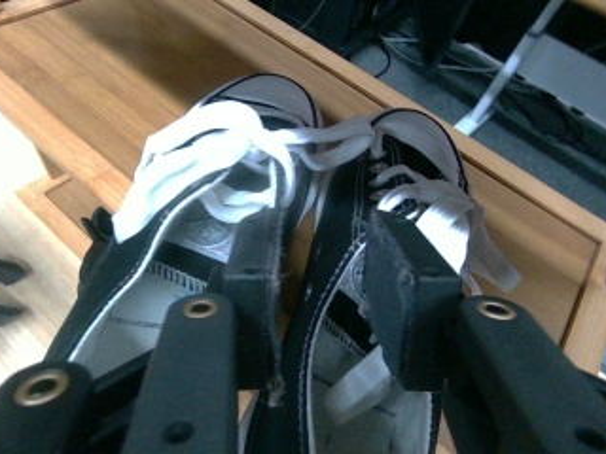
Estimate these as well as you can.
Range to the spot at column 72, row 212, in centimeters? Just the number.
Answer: 41.6
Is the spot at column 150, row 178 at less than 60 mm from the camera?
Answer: no
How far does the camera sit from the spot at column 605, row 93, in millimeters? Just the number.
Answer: 1505
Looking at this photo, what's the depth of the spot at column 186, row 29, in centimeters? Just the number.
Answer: 33.2
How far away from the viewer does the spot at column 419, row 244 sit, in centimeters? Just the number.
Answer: 8.8
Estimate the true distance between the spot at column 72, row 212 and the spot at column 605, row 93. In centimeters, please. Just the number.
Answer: 176.2
